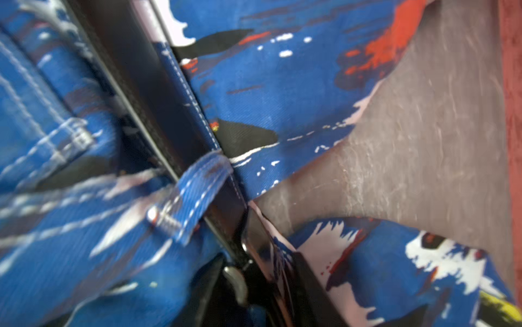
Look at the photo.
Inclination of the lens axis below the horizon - 69 deg
